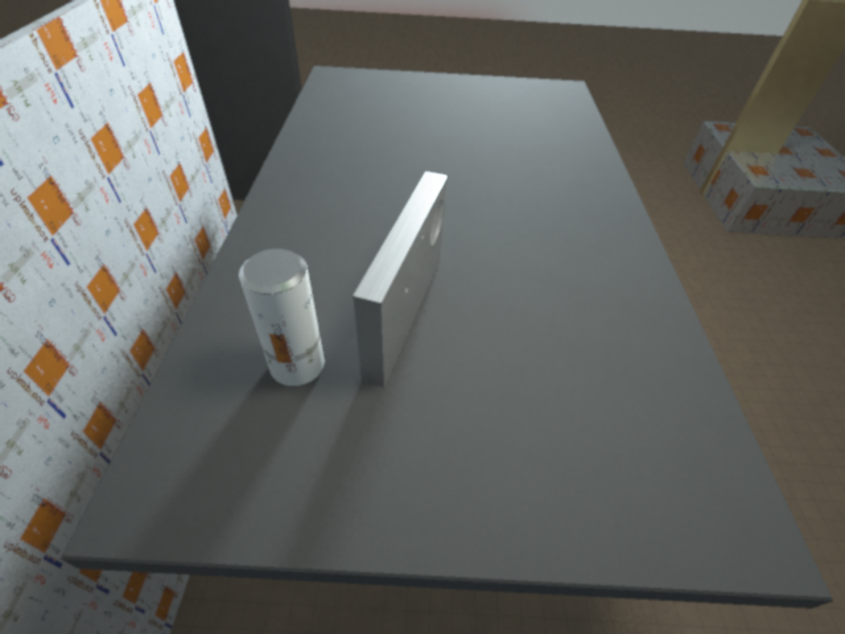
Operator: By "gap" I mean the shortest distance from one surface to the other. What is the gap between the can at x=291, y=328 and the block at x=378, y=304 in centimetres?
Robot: around 4.1 centimeters
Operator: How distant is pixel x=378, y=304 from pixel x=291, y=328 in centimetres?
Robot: around 8.0 centimeters
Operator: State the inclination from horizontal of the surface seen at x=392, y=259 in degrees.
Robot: around 0°
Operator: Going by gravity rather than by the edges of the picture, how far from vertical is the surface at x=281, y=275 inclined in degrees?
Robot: around 89°
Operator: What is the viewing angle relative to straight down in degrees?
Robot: around 43°
